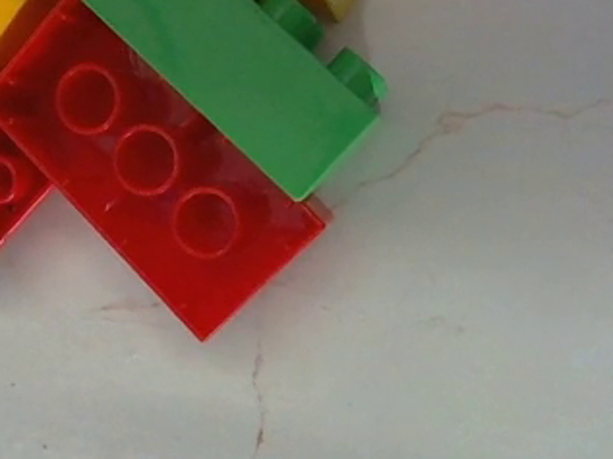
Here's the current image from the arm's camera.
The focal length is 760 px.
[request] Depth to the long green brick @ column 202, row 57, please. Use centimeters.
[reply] Approx. 12.4 cm
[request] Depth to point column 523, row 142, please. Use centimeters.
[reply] Approx. 15.0 cm
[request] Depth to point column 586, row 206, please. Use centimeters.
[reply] Approx. 15.0 cm
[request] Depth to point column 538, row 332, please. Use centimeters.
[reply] Approx. 15.4 cm
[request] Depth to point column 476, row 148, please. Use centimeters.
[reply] Approx. 15.1 cm
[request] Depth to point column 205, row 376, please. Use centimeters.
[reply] Approx. 16.3 cm
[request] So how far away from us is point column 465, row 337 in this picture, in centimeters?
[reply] Approx. 15.5 cm
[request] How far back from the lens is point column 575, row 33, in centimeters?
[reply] Approx. 14.7 cm
